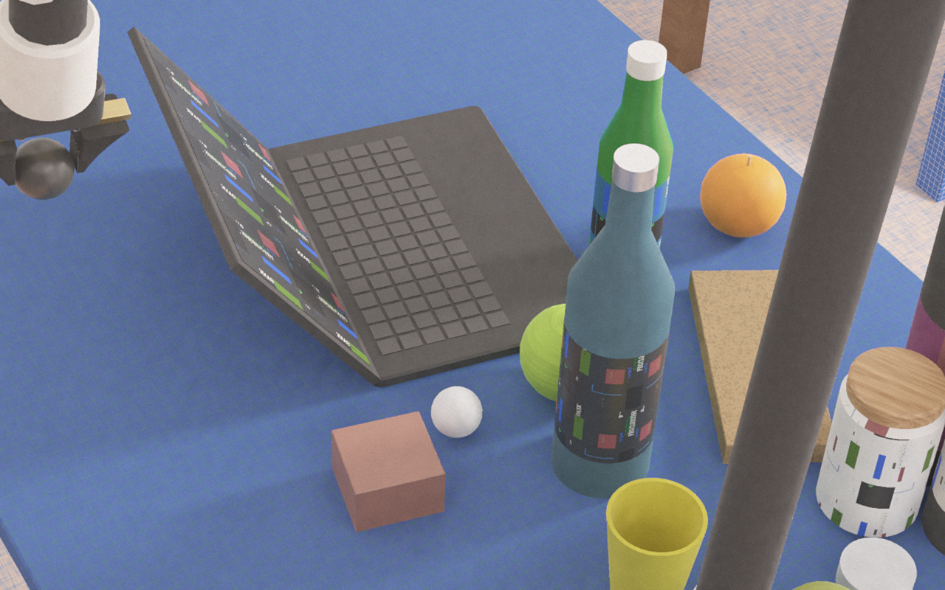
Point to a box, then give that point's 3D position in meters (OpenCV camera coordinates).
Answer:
(387, 471), at (-0.062, 0.130, 1.373)

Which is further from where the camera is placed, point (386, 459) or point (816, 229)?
point (386, 459)

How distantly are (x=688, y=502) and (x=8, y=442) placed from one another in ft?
1.726

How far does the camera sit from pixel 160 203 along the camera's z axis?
1653 millimetres

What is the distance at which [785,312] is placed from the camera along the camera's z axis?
0.978m

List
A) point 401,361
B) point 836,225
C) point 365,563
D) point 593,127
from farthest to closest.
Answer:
point 593,127 → point 401,361 → point 365,563 → point 836,225

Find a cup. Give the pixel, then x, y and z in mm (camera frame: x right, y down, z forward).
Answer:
(653, 529), at (130, 168, 1340)

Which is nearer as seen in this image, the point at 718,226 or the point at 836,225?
the point at 836,225

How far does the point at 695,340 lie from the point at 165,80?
485mm

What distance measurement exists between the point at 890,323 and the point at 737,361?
158mm

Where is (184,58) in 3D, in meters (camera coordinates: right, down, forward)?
(-0.279, -0.229, 1.811)

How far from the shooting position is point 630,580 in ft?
4.257

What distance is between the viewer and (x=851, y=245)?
0.932m

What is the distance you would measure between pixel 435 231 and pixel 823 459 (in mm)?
408

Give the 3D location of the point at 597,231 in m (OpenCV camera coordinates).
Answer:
(0.104, -0.053, 1.556)

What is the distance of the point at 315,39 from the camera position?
184.1 centimetres

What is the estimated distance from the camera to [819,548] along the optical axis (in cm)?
139.0

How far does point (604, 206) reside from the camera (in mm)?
1532

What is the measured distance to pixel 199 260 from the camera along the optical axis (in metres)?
1.599
